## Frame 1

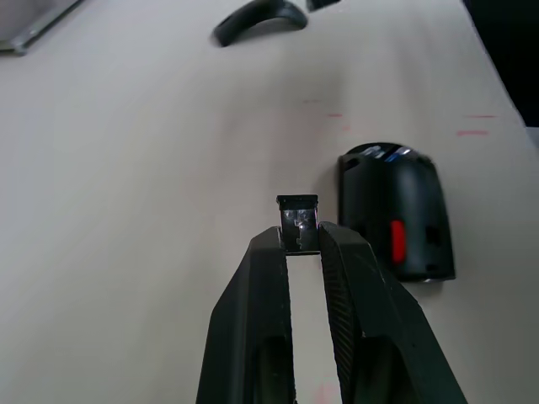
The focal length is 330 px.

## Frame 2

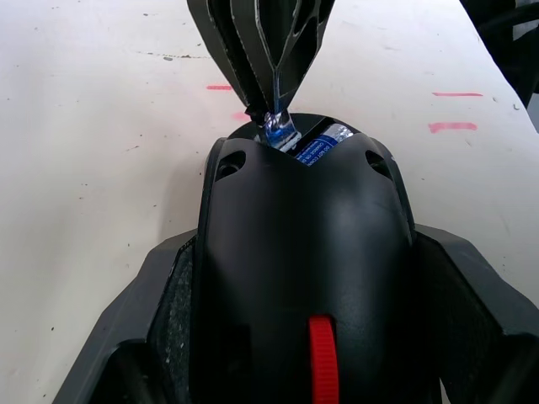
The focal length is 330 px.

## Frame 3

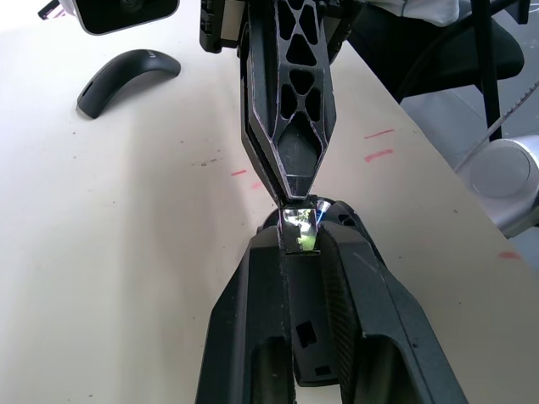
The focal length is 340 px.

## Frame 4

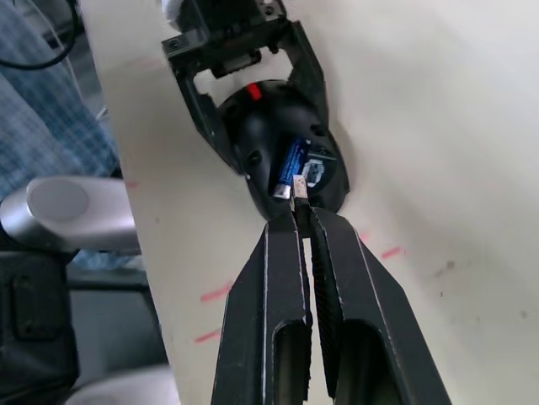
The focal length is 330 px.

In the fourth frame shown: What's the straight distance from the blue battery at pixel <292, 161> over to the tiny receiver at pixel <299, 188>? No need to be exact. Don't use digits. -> eight centimetres
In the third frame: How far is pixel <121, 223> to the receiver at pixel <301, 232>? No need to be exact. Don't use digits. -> eighteen centimetres
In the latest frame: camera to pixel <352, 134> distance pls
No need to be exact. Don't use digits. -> twenty-two centimetres
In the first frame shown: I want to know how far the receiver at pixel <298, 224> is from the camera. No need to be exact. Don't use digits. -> ten centimetres
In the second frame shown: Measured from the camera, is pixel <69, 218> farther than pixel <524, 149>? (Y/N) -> N
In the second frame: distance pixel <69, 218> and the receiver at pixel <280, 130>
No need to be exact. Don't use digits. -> seven centimetres
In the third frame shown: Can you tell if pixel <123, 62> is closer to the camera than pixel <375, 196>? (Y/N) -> N
